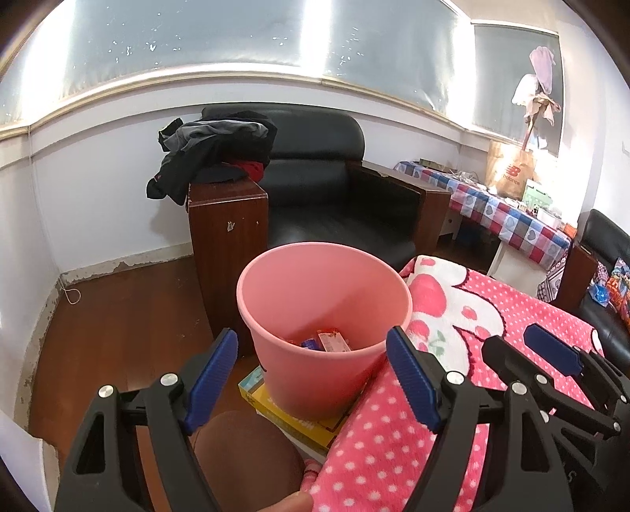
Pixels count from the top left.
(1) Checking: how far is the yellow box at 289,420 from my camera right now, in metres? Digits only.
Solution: 0.358
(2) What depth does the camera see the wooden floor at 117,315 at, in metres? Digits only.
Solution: 0.822
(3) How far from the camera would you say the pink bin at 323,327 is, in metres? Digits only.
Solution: 0.461
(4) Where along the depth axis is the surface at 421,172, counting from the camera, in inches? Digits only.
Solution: 56.7
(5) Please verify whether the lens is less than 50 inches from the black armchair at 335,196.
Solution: yes
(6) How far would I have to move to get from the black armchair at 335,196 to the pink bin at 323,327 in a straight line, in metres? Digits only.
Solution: 0.771
